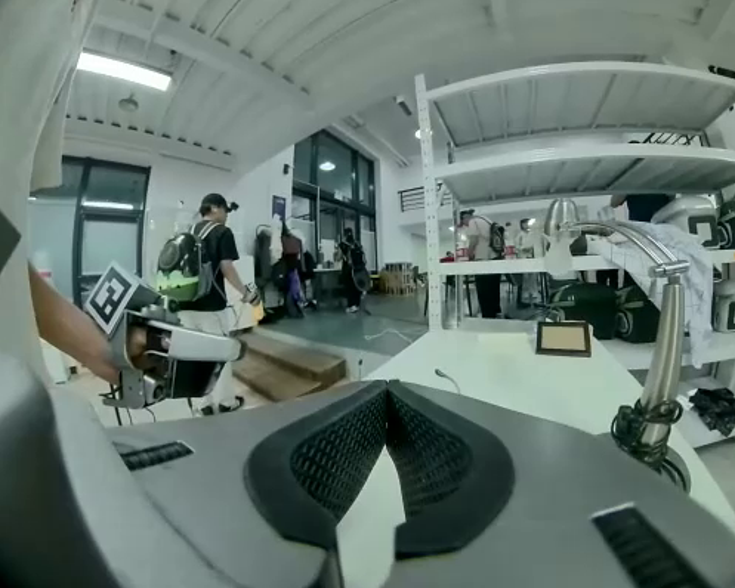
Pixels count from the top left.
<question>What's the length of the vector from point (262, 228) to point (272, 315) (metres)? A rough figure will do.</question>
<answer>1.39 metres.</answer>
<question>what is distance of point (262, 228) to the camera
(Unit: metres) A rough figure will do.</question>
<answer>3.35 metres.</answer>
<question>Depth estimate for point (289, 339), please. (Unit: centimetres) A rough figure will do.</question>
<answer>256 centimetres.</answer>
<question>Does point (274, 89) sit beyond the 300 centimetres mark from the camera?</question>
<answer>No.</answer>
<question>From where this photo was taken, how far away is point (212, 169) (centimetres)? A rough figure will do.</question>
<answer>273 centimetres.</answer>
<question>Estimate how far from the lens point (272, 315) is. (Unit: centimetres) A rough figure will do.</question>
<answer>342 centimetres.</answer>
